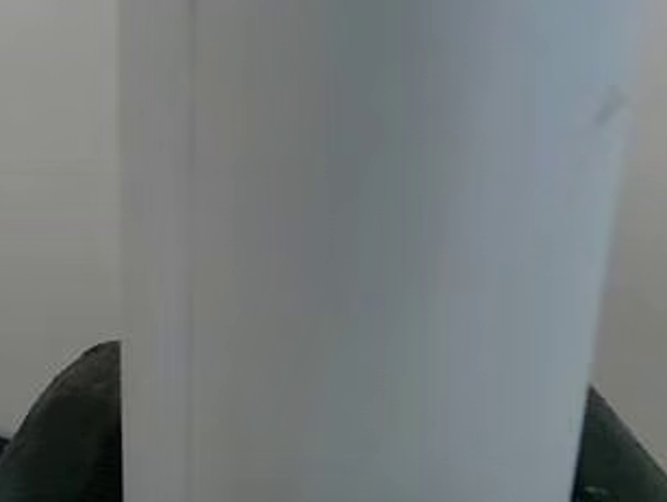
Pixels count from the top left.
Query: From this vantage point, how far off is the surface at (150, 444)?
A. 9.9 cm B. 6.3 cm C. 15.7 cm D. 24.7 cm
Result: B
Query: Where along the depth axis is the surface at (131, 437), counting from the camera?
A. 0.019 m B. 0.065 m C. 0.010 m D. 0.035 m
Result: B
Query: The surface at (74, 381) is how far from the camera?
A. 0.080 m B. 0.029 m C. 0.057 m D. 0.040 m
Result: A
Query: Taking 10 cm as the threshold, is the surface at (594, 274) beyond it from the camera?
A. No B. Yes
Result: A
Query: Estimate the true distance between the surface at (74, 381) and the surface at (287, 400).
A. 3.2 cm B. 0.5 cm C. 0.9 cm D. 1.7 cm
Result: A
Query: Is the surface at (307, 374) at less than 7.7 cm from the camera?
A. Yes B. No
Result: A
